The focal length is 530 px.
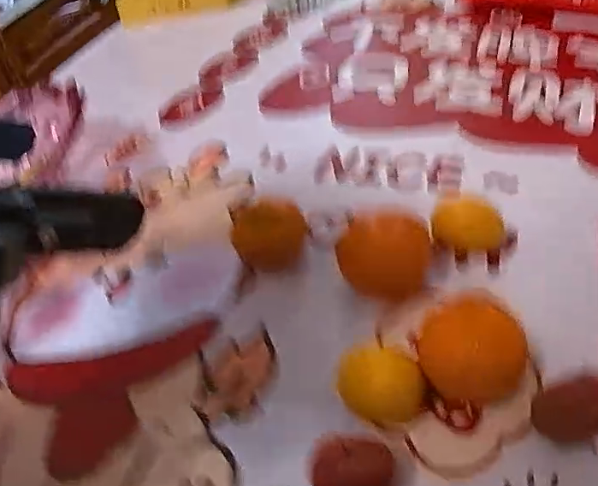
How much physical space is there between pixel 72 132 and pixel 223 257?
0.442ft

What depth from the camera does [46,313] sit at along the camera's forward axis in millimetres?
305

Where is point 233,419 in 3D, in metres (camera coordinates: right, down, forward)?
(-0.032, 0.076, 0.224)

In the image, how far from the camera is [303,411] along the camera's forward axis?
0.22m

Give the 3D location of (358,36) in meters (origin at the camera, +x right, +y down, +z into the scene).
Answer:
(0.046, -0.203, 0.483)

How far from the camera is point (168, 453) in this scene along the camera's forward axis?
22.0 centimetres

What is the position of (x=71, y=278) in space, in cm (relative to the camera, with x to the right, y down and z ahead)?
(-15.0, 1.5, 32.1)

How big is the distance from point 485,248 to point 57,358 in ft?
0.80

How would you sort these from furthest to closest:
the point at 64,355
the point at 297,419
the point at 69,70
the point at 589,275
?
the point at 69,70 > the point at 64,355 > the point at 589,275 > the point at 297,419

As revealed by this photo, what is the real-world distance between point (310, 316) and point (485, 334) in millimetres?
94

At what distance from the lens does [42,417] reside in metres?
0.25

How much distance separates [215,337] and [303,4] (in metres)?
0.44

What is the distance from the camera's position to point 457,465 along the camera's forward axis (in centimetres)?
18.6

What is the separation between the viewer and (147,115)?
0.45 m

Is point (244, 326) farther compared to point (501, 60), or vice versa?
point (501, 60)

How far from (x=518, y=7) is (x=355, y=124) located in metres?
0.29

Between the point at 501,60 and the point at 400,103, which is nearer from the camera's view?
the point at 400,103

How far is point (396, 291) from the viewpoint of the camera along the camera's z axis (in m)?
0.24

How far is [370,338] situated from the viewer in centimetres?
23.8

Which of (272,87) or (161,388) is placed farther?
(272,87)

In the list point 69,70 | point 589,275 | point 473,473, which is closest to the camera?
point 473,473

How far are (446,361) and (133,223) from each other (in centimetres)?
12.3

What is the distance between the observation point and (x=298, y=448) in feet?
0.68
